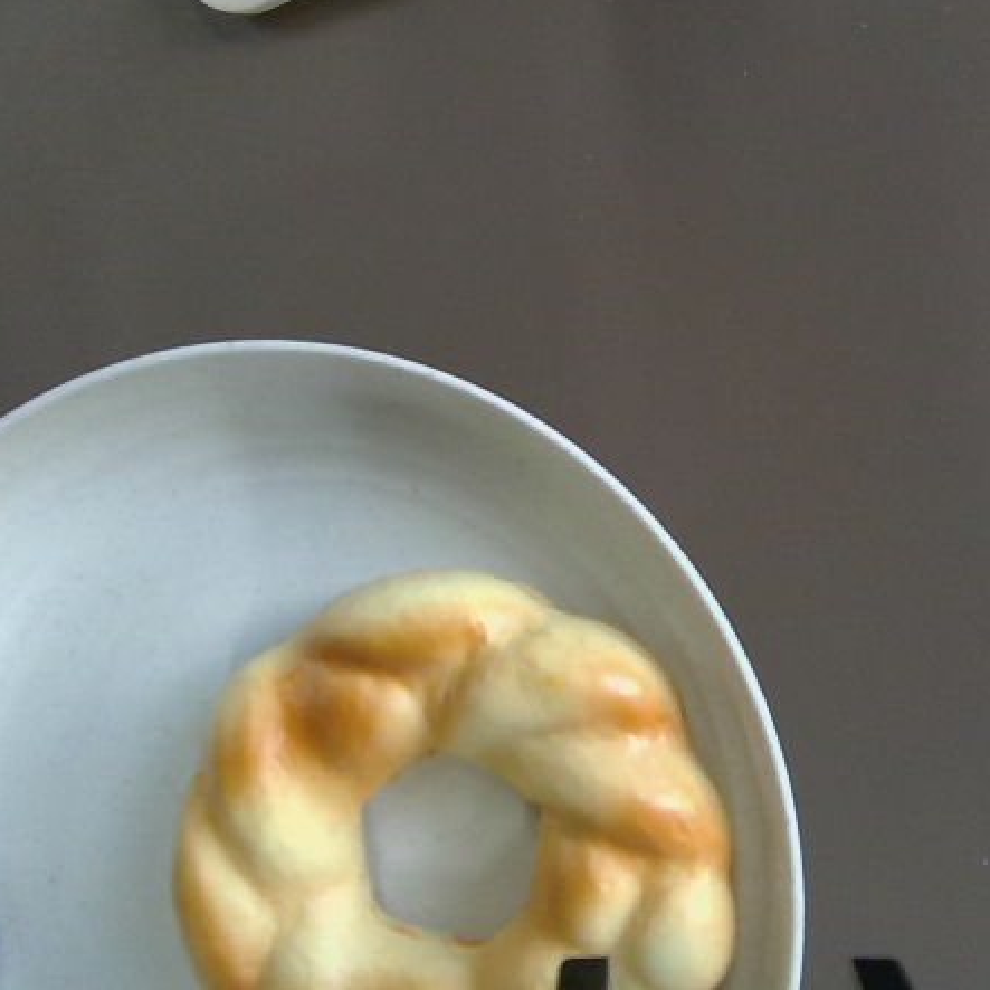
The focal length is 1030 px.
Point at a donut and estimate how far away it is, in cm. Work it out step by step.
Pixel: (461, 664)
Edges: (193, 779), (709, 779)
Span in pixels = 709 − 193 = 516 px
Physical span ≈ 10.9 cm
Depth = focal length × physical span ÷ span in pixels = 1030 × 10.9 ÷ 516 = 21.8 cm
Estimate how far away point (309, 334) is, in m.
0.428
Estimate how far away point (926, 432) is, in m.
0.350
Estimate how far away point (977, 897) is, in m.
0.354
